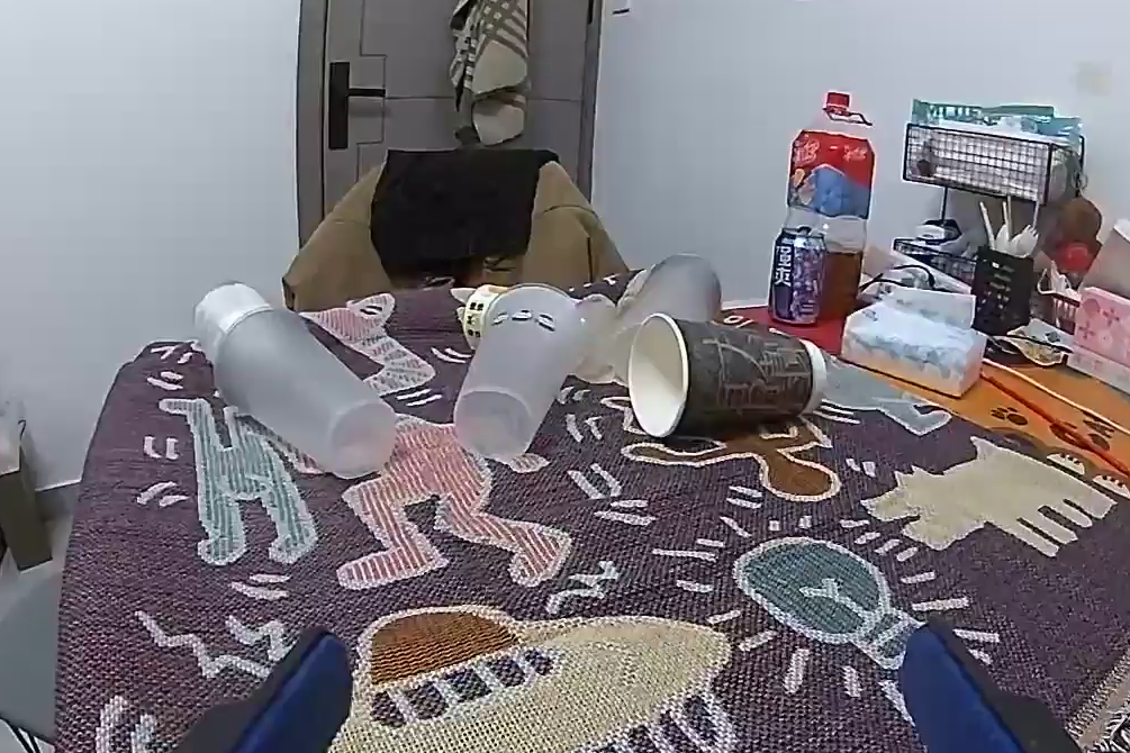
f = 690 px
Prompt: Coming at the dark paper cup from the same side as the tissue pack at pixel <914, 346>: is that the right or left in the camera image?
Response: right

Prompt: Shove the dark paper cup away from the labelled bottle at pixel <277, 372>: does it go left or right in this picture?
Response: right

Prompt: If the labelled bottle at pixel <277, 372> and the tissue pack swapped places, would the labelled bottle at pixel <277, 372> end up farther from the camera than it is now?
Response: yes

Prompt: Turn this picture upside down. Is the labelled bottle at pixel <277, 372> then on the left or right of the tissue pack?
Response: right

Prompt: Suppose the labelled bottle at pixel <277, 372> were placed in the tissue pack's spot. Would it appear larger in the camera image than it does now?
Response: no

